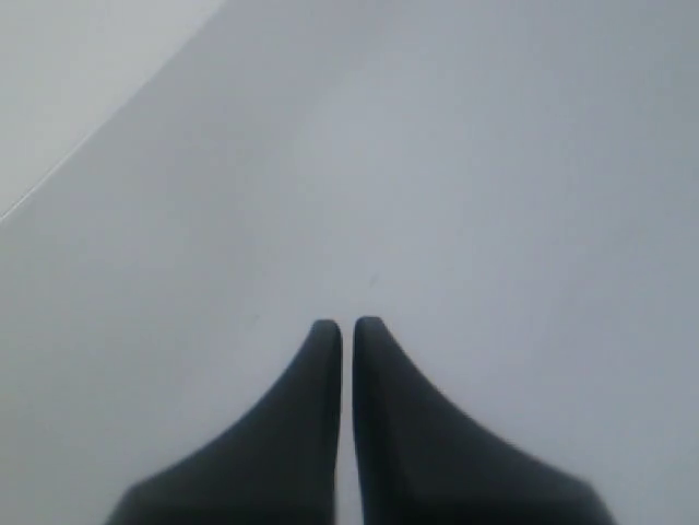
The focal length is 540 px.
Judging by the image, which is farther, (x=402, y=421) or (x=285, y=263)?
(x=285, y=263)

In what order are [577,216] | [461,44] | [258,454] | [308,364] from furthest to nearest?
1. [461,44]
2. [577,216]
3. [308,364]
4. [258,454]

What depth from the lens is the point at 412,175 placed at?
0.432 metres

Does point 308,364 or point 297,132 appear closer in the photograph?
point 308,364

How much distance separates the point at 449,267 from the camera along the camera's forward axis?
1.291 ft

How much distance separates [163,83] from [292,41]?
0.452 ft

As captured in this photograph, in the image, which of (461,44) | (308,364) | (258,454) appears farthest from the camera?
(461,44)

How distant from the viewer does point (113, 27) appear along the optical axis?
54.3 centimetres

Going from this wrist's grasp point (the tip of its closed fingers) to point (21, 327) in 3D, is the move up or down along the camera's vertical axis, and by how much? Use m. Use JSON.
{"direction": "down", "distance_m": 0.044}

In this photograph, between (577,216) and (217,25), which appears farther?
(217,25)

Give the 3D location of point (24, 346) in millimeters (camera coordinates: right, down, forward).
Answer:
(-271, 91, 456)

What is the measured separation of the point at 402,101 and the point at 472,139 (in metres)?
0.073

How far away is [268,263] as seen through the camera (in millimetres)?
432

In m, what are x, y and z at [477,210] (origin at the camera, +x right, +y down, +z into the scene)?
(0.099, -0.021, 0.406)

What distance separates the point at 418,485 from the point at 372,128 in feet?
1.377

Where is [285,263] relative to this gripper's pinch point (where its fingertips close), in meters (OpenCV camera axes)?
(-0.051, -0.012, 0.307)

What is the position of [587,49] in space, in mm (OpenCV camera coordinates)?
(194, -153, 441)

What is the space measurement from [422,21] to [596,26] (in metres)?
0.147

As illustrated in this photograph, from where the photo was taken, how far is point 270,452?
0.214 feet

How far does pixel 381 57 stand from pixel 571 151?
0.188 meters

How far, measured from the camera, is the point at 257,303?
0.419 meters

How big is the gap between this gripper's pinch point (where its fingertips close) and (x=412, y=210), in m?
0.308

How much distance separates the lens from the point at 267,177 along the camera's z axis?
465 mm

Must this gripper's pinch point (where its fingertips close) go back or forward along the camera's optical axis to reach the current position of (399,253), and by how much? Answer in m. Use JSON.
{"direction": "forward", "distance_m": 0.288}

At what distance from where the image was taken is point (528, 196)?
0.402 meters

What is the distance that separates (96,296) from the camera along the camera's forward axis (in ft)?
1.506

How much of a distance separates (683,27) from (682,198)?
5.99 inches
